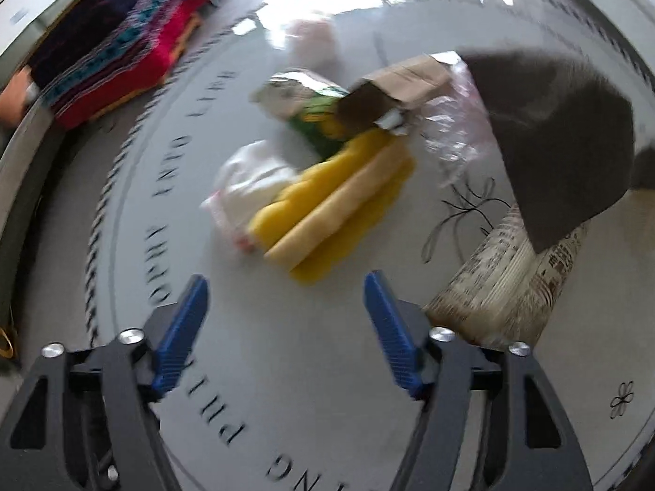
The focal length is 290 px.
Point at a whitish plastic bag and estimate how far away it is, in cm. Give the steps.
Pixel: (250, 180)
Edge pixels: (221, 234), (272, 149)
Size in pixels = sqrt((272 - 221)^2 + (234 - 149)^2) = 99 px
Physical size: about 7.8 cm
Distance = focal length * physical size / size in pixels = 290 * 7.8 / 99 = 22.8 cm
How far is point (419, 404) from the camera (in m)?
0.13
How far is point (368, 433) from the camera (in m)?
0.13
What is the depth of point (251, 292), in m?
0.20
